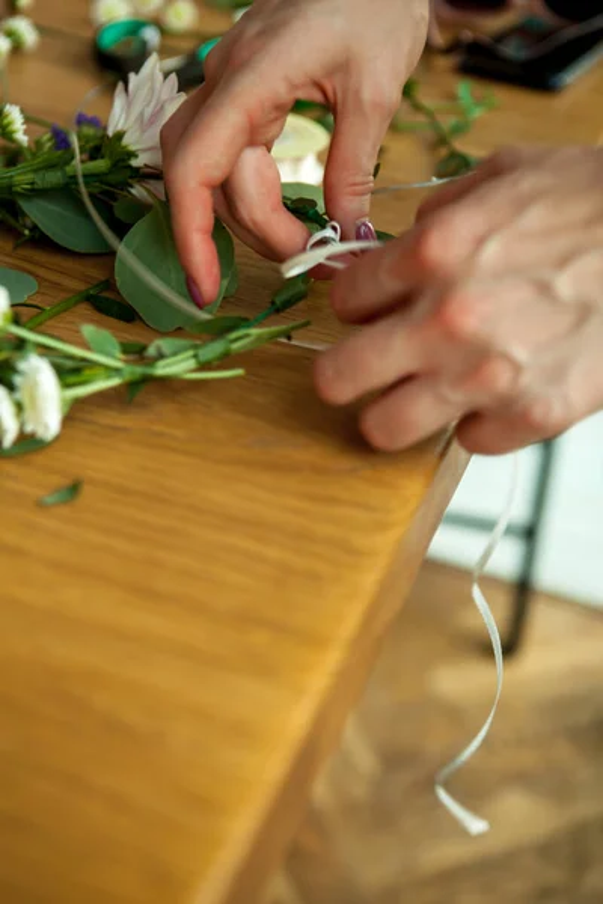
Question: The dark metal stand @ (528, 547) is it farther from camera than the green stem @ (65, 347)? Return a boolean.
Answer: true

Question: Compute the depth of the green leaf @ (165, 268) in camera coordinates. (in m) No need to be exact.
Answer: about 0.67 m

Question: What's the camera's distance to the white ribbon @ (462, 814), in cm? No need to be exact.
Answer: about 61 cm

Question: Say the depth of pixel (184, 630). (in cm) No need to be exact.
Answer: about 53 cm

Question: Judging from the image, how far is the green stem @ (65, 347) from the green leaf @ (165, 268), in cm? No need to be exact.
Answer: about 10 cm

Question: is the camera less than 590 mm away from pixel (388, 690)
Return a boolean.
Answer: false

